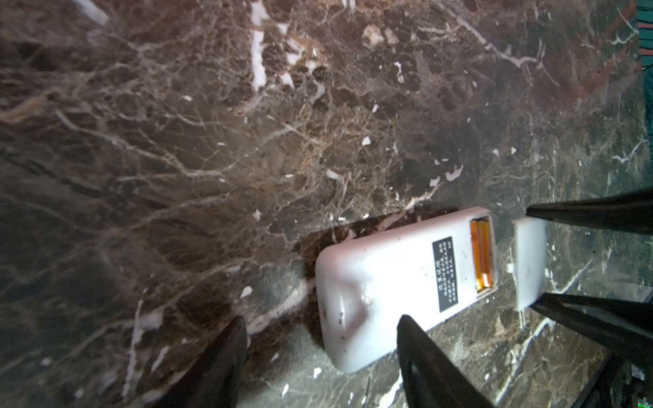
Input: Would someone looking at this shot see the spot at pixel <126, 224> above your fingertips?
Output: Yes.
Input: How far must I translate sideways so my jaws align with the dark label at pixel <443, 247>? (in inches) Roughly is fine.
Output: 3 in right.
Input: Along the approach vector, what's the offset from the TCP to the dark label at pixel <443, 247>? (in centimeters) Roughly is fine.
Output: 4 cm.
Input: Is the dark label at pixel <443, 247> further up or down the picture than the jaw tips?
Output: Up.
